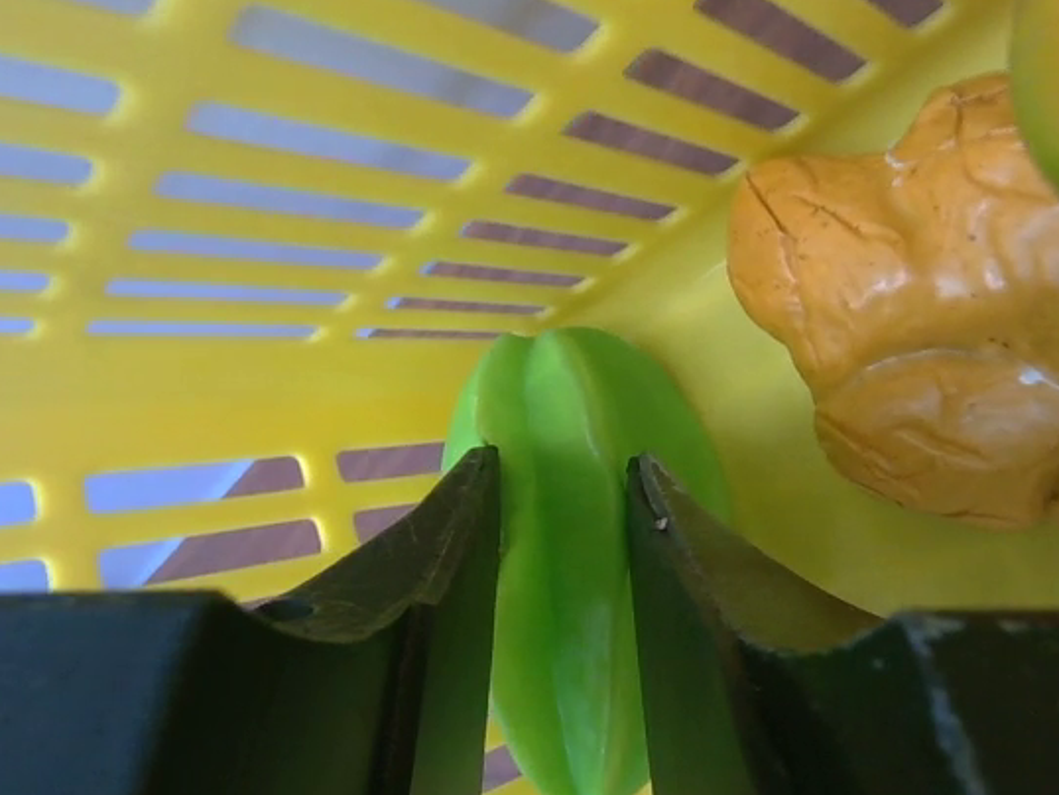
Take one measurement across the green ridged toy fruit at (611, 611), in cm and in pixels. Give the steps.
True span ≈ 8.3 cm
Edges: (557, 332), (645, 782)
Apparent span = sqrt((645 - 557)^2 + (782 - 332)^2) = 459 px
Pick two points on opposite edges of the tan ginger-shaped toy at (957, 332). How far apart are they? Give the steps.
True span ≈ 6.3 cm
Edges: (957, 83), (957, 518)
Apparent span = 518 - 83 = 435 px
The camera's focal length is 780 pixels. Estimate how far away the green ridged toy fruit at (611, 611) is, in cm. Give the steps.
Depth = focal length * true span / apparent span = 780 * 8.3 / 459 = 14.1 cm
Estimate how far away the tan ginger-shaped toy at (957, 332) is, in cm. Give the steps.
Depth = focal length * true span / apparent span = 780 * 6.3 / 435 = 11.3 cm
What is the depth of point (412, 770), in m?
0.07
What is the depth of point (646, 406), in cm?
15.2
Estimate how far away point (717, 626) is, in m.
0.07
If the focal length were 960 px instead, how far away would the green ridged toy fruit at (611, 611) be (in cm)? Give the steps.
Depth = focal length * true span / apparent span = 960 * 8.3 / 459 = 17.4 cm
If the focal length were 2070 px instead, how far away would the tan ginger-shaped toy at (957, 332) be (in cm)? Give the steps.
Depth = focal length * true span / apparent span = 2070 * 6.3 / 435 = 30.0 cm
